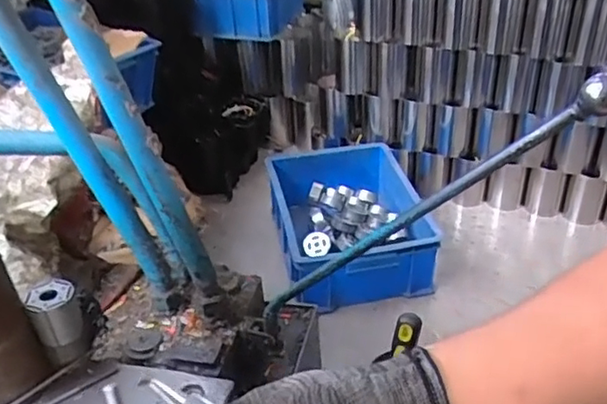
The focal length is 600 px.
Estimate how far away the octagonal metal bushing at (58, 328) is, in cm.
51.0
